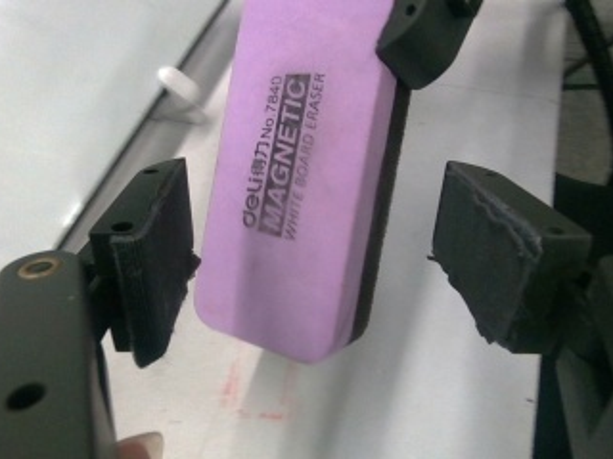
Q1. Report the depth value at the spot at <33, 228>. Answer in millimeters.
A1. 165

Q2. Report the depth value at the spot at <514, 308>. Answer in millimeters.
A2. 81

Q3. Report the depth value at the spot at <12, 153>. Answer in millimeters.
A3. 164

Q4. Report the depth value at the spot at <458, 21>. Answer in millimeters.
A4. 103

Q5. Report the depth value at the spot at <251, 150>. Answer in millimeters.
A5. 110

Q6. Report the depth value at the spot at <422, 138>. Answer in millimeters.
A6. 213

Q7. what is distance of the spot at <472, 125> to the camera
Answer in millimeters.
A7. 215

